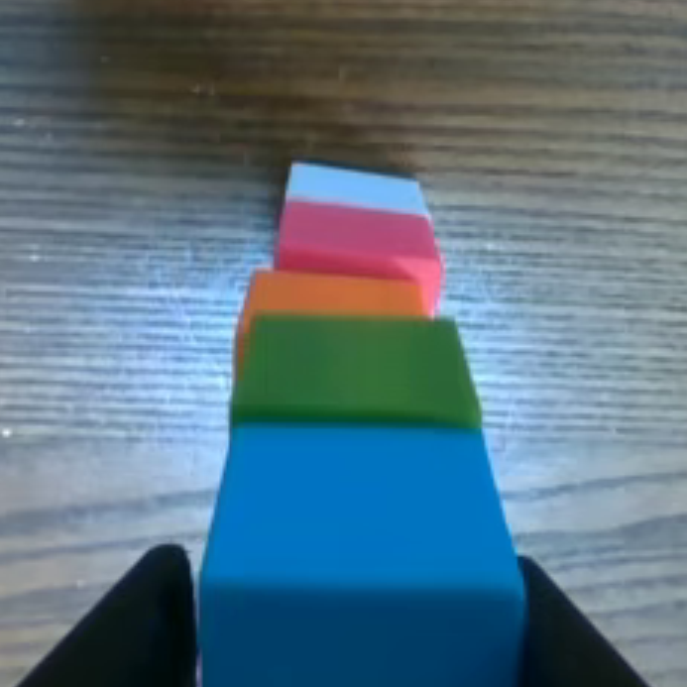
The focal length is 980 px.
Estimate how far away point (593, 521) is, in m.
0.224
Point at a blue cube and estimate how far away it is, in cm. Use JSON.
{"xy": [361, 584], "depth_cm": 7.7}
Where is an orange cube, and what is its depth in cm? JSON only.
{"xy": [284, 292], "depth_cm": 13.3}
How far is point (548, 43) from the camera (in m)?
0.188
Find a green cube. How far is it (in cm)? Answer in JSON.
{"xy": [343, 370], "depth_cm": 10.9}
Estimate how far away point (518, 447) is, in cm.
21.7
